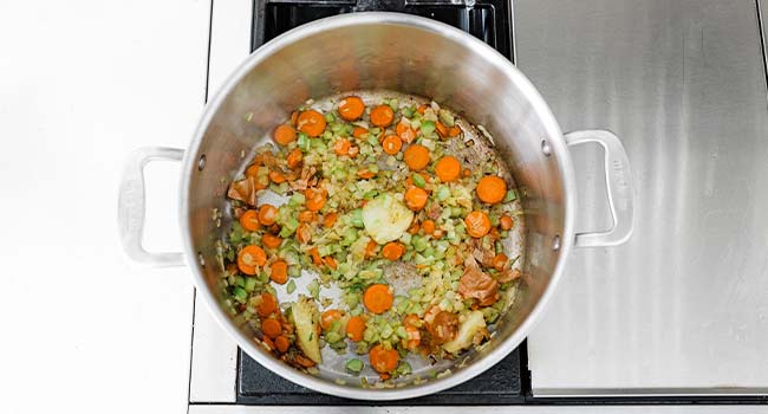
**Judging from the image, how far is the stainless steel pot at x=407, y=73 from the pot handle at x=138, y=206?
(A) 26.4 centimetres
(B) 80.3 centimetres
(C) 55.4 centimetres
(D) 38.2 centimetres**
A

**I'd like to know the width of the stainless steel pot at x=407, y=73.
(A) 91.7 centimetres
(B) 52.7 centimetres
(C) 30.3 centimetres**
C

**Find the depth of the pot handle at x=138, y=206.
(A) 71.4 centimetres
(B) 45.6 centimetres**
A

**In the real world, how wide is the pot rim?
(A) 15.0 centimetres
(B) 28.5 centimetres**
B

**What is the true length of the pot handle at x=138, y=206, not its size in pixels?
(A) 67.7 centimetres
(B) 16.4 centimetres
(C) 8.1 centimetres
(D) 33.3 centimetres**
C

